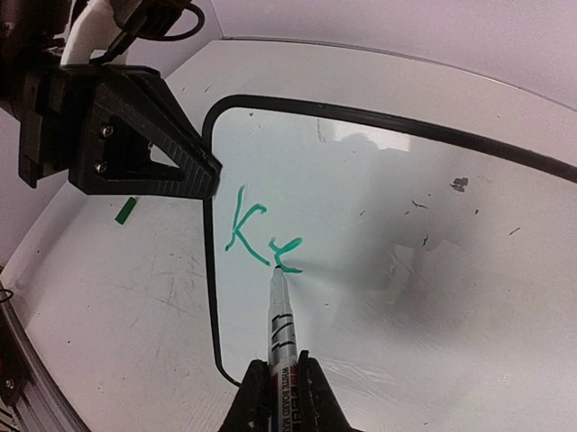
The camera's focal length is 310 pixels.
The 3D distance between the spot at (287,181) and the spot at (110,229) comes to 352 millimetres.
Out of the spot at (287,181) and the spot at (433,159), the one further from the camera is the spot at (287,181).
The camera is separated from the spot at (51,186) by 473 millimetres.
In this image, the depth of the spot at (169,143) is roughly 140 millimetres.
